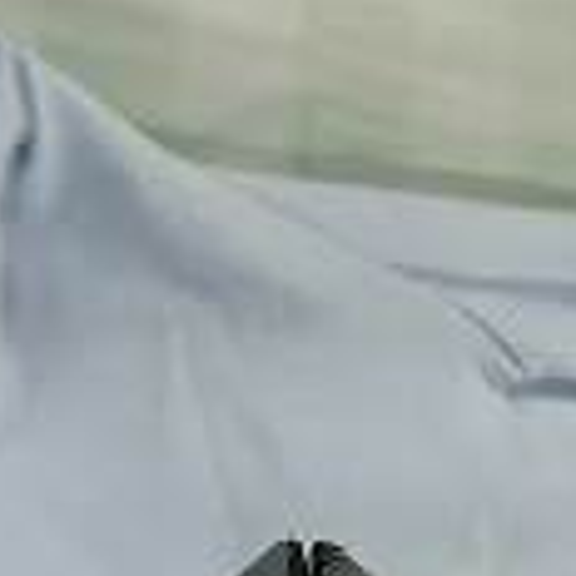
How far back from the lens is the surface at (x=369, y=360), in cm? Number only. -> 35.1
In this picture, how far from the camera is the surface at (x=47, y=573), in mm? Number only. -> 294
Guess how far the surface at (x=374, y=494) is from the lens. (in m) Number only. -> 0.343
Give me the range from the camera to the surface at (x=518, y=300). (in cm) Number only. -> 38.2
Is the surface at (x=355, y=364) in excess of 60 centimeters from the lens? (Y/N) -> N.
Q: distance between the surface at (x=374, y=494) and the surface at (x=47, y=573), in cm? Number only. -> 9.9
